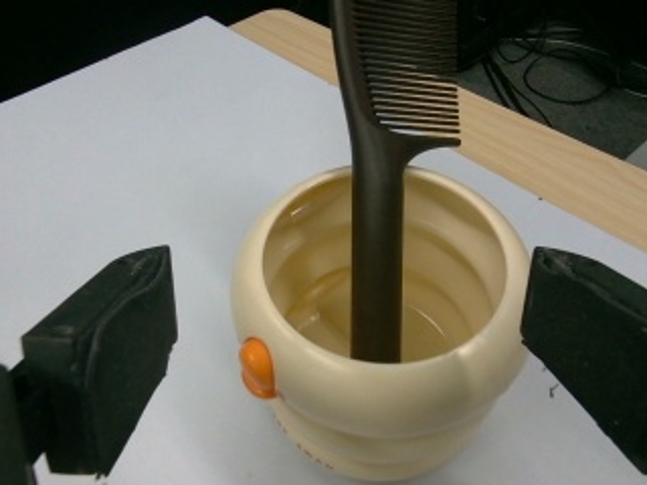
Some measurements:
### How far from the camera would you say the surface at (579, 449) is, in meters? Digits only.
0.192

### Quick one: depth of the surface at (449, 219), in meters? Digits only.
0.173

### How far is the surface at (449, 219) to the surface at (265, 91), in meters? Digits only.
0.260

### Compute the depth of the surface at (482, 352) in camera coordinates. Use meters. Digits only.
0.122

